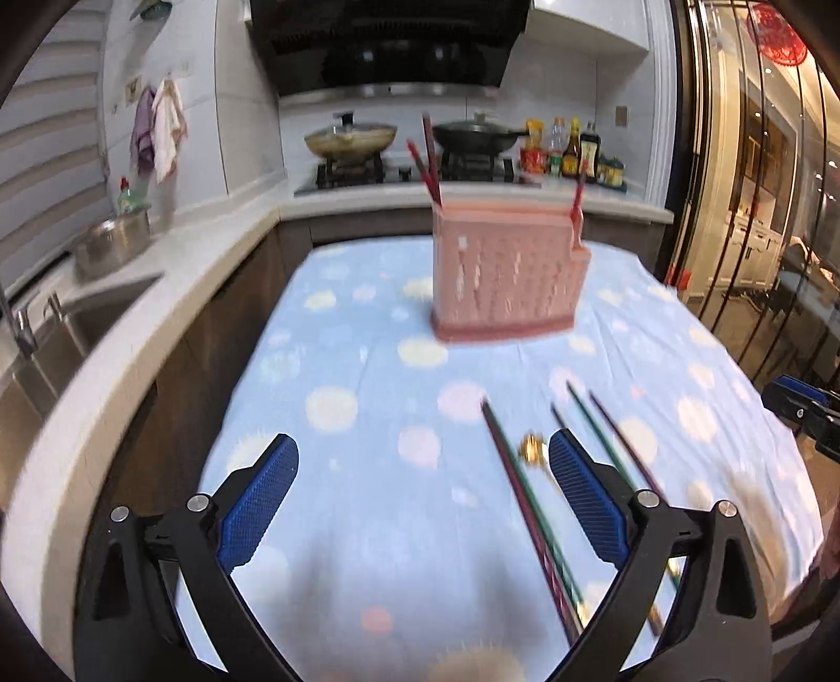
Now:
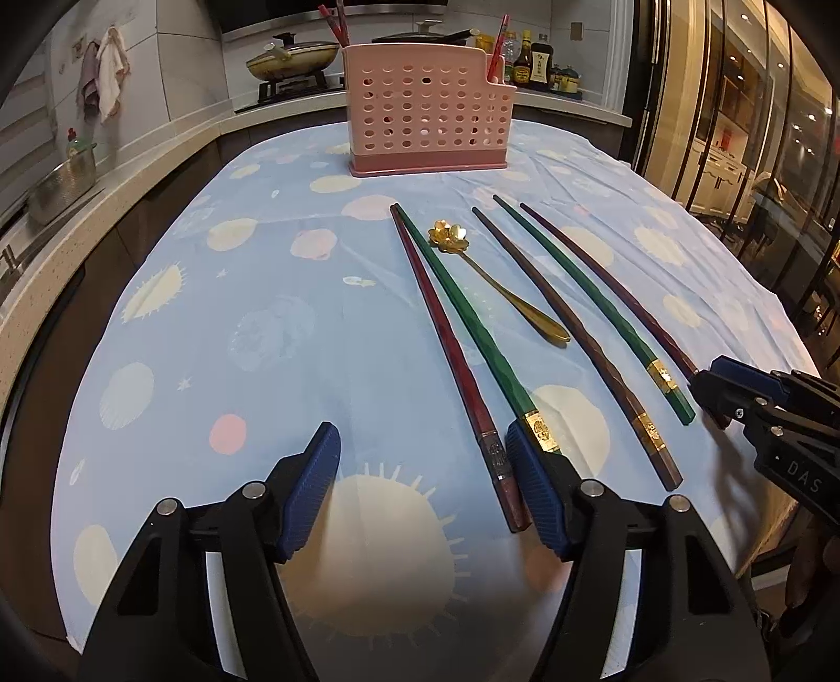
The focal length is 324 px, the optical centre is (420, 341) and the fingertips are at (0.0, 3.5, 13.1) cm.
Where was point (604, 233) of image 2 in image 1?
[653, 418]
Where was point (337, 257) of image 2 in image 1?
[443, 468]
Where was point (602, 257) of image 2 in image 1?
[649, 453]
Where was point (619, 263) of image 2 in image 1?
[661, 455]
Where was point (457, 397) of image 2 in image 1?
[550, 602]
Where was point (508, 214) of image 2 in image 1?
[579, 410]
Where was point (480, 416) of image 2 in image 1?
[565, 612]
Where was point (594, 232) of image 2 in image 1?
[645, 420]
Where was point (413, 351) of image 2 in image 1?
[513, 568]
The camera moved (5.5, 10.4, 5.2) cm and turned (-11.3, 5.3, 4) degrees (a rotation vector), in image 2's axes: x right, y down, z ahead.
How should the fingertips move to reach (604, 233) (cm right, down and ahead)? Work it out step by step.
Same point in image 1: (653, 418)
Lens distortion: too large to triangulate
Depth ≈ 24.0 cm
Right of the camera ≈ 16.1 cm
Down from the camera ≈ -9.5 cm
Offset = (right, down, depth) − fingertips = (16.1, -9.5, 24.0) − (0.0, 3.5, 13.1) = (16.1, -13.0, 10.9) cm
Between the fingers? no
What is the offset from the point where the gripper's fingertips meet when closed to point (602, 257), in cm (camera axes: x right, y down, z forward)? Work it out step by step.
Same point in image 1: (649, 453)
Lens distortion: too large to triangulate
Depth ≈ 21.3 cm
Right of the camera ≈ 13.9 cm
Down from the camera ≈ -6.3 cm
Offset = (right, down, depth) − fingertips = (13.9, -6.3, 21.3) − (0.0, 3.5, 13.1) = (13.9, -9.8, 8.2) cm
Between the fingers? no
